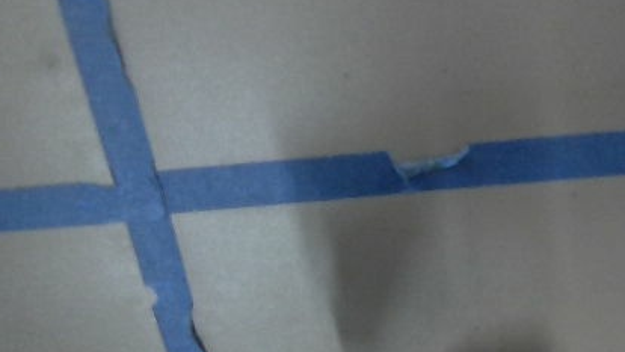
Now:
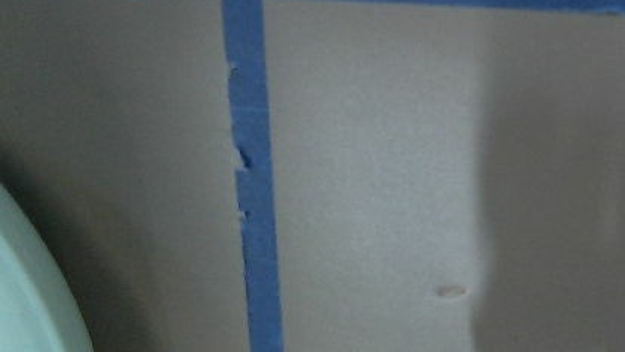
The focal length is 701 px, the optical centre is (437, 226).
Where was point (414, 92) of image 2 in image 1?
out of view
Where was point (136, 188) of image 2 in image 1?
out of view
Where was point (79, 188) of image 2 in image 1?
out of view
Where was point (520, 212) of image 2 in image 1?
out of view
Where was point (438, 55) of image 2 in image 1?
out of view
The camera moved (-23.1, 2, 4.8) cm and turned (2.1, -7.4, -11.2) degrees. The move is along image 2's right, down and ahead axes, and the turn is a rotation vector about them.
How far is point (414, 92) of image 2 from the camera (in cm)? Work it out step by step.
Same point in image 1: out of view, so can't triangulate
Depth ~ 15.3 cm
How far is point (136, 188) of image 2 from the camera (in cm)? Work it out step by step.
Same point in image 1: out of view, so can't triangulate
Depth ~ 17.6 cm
